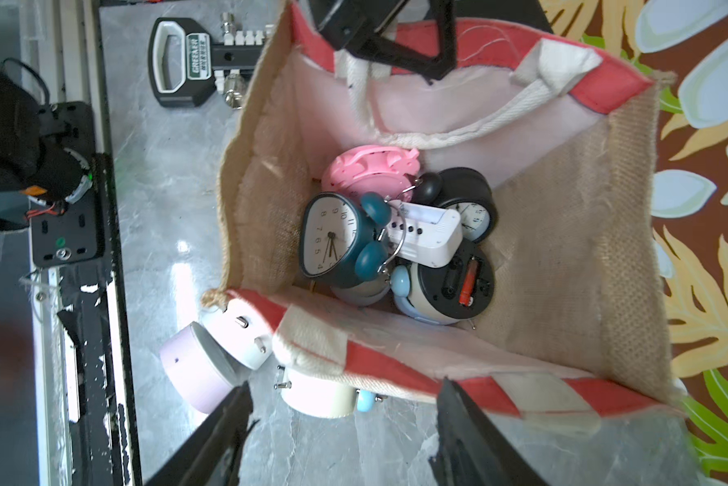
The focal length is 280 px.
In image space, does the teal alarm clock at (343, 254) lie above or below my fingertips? In the picture, the teal alarm clock at (343, 254) is above the fingertips.
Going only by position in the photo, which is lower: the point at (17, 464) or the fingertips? In the photo, the point at (17, 464) appears lower than the fingertips.
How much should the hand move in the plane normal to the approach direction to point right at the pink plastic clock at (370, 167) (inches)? In the gripper's own frame, pointing the fingers straight at the pink plastic clock at (370, 167) calls for a shift of 1.3 in to the right and 1.0 in up.
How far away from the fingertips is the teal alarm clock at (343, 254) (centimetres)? The teal alarm clock at (343, 254) is 16.5 cm away.
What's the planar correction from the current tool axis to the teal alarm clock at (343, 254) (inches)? Aligning the claw with the teal alarm clock at (343, 254) in the tool frame takes 0.2 in to the right and 1.3 in down.
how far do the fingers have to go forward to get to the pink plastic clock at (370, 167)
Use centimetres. 22.7 cm more.
